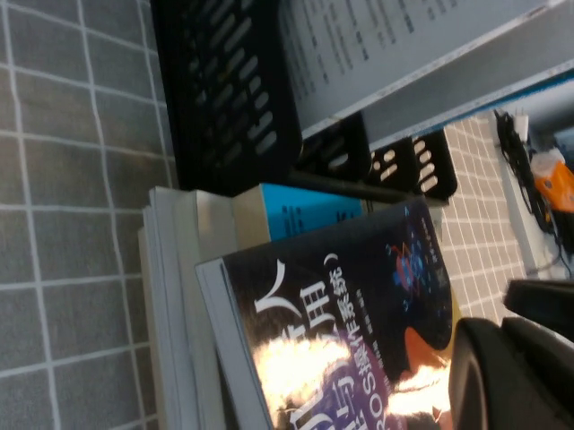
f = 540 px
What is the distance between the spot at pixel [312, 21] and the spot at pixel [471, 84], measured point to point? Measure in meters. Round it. 0.11 m.
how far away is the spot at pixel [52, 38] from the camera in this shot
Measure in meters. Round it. 0.34 m.
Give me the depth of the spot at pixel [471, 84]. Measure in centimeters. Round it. 34 cm.
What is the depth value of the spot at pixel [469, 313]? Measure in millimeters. 721 mm.
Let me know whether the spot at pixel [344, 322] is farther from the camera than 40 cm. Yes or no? No.
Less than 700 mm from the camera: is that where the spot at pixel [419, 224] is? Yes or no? Yes.
